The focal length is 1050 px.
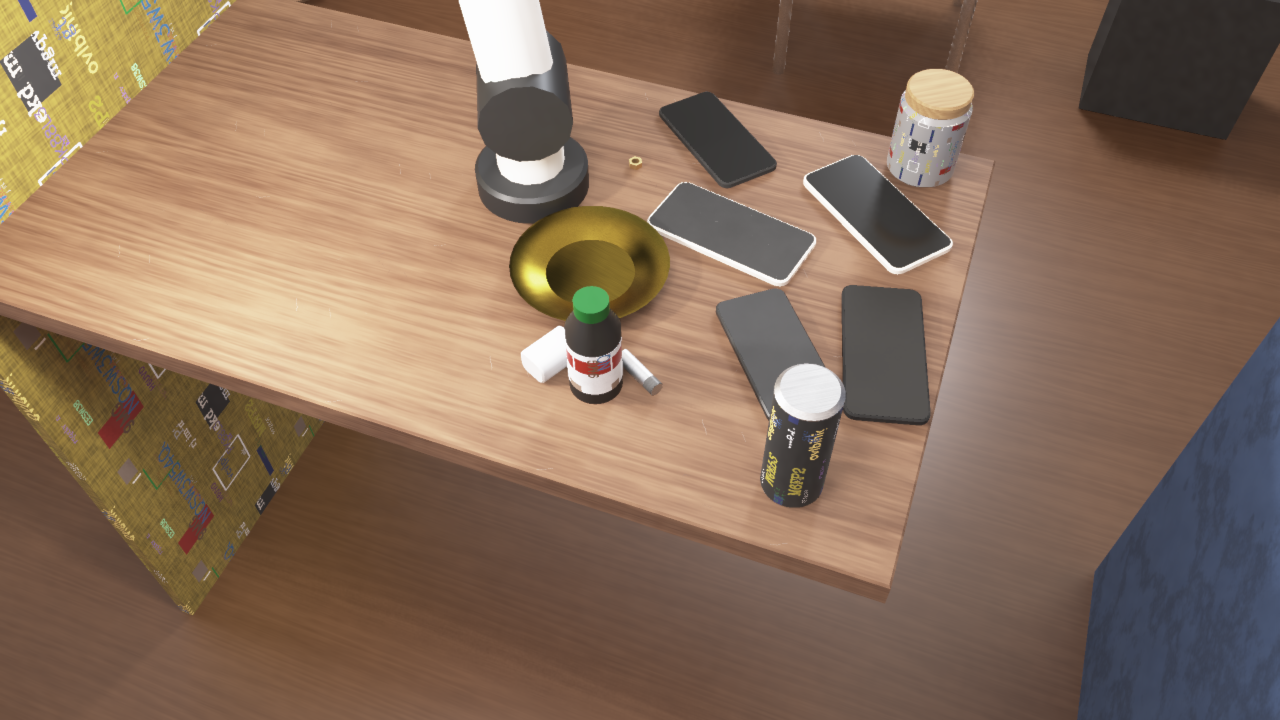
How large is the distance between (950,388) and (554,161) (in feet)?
3.511

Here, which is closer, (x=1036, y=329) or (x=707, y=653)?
(x=707, y=653)

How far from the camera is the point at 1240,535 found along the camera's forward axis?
110.3 centimetres

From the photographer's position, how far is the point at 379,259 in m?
1.052

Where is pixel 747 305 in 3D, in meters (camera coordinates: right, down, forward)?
(0.102, -0.052, 1.001)

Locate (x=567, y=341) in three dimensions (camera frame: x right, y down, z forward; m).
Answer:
(-0.061, -0.016, 0.890)

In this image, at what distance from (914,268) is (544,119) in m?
0.388

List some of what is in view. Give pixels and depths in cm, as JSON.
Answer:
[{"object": "plate", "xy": [589, 259], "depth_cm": 104.4}, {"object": "bottle", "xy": [593, 347], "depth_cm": 87.8}]

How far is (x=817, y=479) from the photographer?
33.15 inches

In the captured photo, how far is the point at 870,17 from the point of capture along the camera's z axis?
8.453 feet

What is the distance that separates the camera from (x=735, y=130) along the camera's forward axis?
1158mm

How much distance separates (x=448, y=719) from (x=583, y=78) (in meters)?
0.919

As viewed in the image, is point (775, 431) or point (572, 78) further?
point (572, 78)

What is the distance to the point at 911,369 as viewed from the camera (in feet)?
3.124

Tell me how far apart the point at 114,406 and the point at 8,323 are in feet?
0.713

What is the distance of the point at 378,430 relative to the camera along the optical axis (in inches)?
37.04

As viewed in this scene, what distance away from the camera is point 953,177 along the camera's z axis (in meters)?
1.121
